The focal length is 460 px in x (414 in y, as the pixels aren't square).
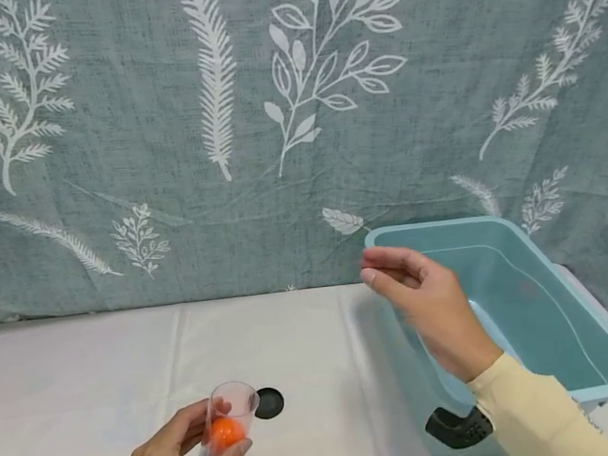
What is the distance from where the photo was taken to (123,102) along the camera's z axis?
53.1cm

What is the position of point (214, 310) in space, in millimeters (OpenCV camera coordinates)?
(-147, 151, 772)

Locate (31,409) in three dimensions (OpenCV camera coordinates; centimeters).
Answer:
(-36.0, 26.5, 62.3)

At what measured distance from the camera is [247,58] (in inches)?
20.35

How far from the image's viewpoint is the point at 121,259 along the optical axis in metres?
0.679

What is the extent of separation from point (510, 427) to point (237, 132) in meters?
0.445

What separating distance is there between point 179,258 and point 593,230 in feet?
2.232

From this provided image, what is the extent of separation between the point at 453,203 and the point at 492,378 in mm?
405

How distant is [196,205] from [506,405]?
45.0cm

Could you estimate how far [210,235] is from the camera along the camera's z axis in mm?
675

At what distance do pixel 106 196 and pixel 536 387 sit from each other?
21.09 inches

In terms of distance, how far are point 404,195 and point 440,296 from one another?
0.322 m

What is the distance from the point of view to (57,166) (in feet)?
1.891

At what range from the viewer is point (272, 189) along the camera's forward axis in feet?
2.105

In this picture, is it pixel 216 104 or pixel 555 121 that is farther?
pixel 555 121

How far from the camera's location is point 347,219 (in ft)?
2.347

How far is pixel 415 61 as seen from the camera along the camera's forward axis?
1.837 feet

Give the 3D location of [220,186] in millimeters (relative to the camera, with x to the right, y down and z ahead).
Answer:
(-111, -61, 618)

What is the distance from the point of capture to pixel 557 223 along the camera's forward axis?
78.6cm
